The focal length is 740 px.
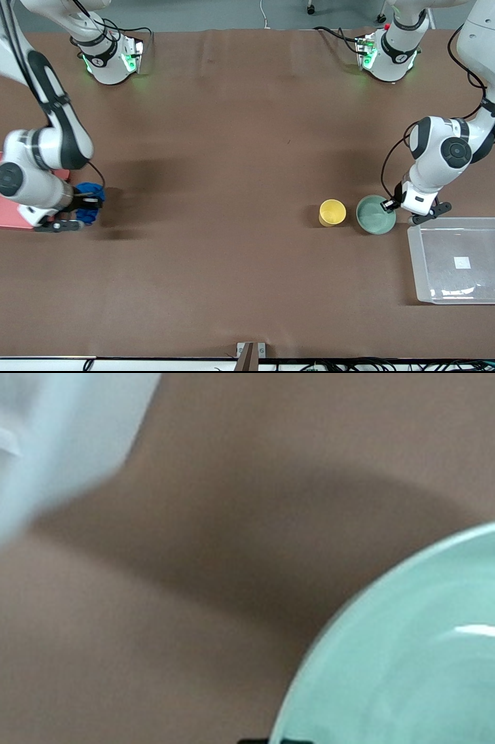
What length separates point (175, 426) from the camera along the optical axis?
190mm

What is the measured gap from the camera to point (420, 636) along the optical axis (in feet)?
0.604

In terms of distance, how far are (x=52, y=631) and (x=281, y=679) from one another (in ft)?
0.199

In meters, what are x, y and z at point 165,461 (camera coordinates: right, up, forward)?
(-0.021, 0.025, 0.191)

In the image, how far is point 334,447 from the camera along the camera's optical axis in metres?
0.190

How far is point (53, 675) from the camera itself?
0.648 ft

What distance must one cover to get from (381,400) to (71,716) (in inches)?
4.57

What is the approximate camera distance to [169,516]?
19.2 cm

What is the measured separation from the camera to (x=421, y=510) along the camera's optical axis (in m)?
0.191

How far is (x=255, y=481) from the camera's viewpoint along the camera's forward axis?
191 millimetres

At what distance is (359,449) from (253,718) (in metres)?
0.077

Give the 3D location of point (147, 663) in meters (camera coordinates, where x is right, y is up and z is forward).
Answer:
(-0.026, -0.027, 0.196)

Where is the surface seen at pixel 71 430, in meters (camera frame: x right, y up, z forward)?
(-0.044, 0.033, 0.190)

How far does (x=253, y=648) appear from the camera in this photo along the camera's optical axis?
19.6 cm

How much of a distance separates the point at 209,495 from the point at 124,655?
48 millimetres

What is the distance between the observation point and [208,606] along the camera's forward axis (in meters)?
0.195

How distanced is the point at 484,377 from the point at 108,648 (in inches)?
4.78

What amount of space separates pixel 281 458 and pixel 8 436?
0.069 metres
